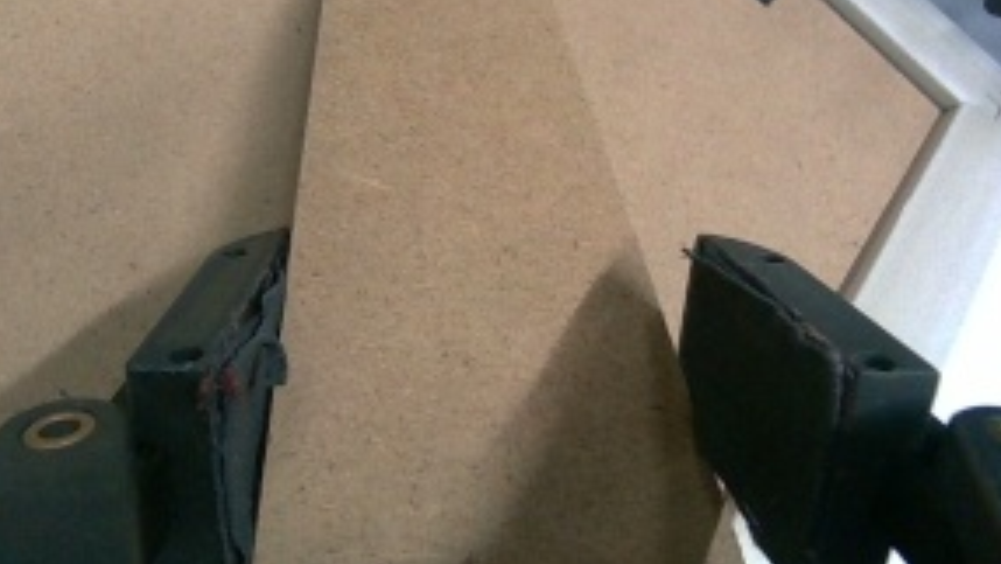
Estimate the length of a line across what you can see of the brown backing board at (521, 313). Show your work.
Actual size ≈ 4.4 cm
Endpoints: (291, 285), (666, 331)
Apparent size = √((666 - 291)² + (331 - 285)²) = 378 px
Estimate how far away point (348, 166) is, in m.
0.095
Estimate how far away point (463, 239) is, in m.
0.092
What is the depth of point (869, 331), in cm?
7.4
